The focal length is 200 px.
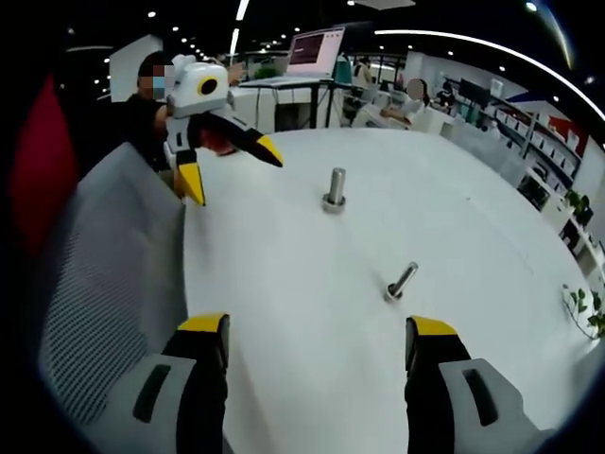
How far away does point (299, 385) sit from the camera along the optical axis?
13.8 cm

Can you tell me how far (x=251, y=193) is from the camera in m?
0.33

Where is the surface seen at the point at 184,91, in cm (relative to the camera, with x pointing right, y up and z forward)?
(-14.6, 16.3, 15.6)

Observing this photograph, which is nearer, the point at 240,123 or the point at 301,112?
the point at 240,123

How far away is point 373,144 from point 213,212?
50.1 cm

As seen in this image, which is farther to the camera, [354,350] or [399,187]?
[399,187]

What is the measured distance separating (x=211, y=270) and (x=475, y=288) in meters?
0.36

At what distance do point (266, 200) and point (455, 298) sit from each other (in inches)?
12.42

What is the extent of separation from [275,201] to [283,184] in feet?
0.17

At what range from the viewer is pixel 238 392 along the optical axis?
0.13 meters

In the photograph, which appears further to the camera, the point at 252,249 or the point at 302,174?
the point at 302,174

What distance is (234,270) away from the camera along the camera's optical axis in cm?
22.1

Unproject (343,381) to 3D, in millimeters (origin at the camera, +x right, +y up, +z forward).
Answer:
(30, -134, 141)

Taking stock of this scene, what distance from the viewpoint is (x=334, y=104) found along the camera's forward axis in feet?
6.62

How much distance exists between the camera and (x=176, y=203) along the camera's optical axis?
293mm

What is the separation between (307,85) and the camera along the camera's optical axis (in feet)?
2.05

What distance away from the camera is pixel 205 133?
0.789ft
